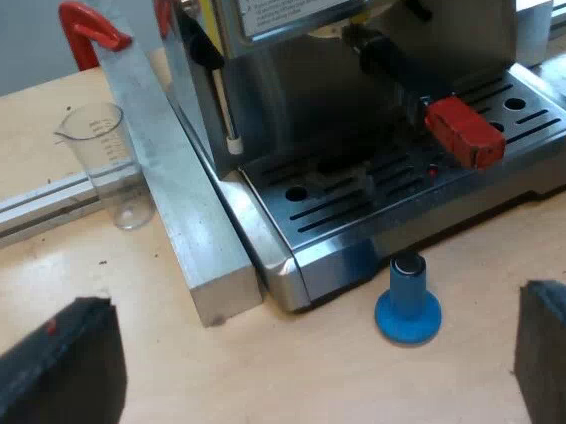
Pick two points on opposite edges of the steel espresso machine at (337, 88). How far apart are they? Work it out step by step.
Real size: about 32.7 cm
Opposite edges: (190, 136), (515, 32)
Apparent size = sqrt((515 - 190)^2 + (136 - 32)^2) = 341 px
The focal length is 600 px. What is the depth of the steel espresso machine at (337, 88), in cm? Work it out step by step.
Depth = focal length * real size / apparent size = 600 * 32.7 / 341 = 57.5 cm
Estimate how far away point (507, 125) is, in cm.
54.0
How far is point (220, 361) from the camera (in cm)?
46.8
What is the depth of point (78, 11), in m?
0.732
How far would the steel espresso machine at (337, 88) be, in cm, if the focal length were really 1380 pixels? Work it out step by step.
Depth = focal length * real size / apparent size = 1380 * 32.7 / 341 = 132.3 cm
